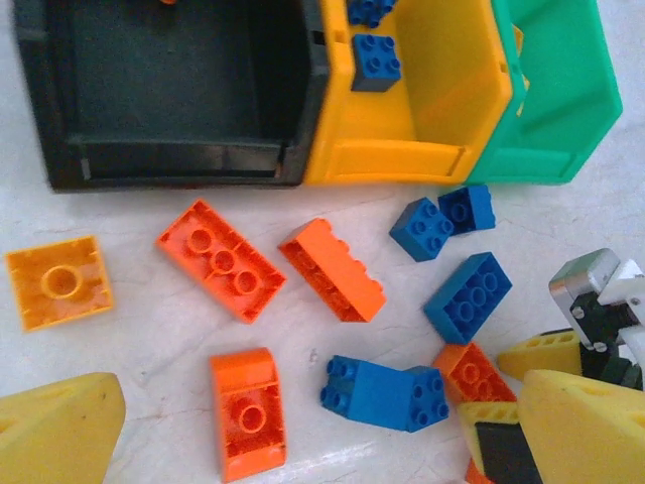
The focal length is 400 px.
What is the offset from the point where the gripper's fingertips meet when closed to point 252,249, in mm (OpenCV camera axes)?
(-35, -32, 117)

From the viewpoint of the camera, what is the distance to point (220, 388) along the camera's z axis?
193 mm

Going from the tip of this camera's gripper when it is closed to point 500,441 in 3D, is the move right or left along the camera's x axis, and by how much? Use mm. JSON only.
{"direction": "right", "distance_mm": 99}

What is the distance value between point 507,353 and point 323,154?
20.7 centimetres

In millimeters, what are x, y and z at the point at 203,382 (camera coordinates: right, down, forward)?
(-60, 74, 210)

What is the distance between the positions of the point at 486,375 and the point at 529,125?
0.719 feet

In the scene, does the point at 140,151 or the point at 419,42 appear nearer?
the point at 140,151

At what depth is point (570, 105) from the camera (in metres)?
0.310

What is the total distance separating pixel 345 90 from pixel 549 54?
0.781 feet

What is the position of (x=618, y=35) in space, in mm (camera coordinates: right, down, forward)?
(357, -246, 465)

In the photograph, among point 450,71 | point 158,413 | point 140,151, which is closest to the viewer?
point 140,151

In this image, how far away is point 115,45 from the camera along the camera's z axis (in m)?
0.217

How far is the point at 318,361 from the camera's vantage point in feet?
0.785

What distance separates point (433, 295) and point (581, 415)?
0.214m

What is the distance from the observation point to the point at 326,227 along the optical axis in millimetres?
221

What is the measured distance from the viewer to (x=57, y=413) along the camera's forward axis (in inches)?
2.81

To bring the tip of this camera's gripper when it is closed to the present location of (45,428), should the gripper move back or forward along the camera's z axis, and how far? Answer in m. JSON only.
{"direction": "back", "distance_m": 0.025}

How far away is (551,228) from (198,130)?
31.2 cm

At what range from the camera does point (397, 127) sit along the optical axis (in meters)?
0.291

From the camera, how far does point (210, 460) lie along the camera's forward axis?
8.07 inches

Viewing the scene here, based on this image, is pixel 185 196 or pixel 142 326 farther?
pixel 185 196

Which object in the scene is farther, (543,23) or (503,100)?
(543,23)

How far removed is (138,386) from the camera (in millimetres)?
197

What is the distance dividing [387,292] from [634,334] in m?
0.132

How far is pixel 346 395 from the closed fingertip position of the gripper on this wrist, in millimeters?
131

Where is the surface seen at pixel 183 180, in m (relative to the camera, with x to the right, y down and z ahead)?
(-0.064, -0.030, 0.191)

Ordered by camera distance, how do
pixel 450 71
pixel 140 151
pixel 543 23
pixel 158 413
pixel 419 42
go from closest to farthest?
pixel 140 151, pixel 158 413, pixel 450 71, pixel 419 42, pixel 543 23
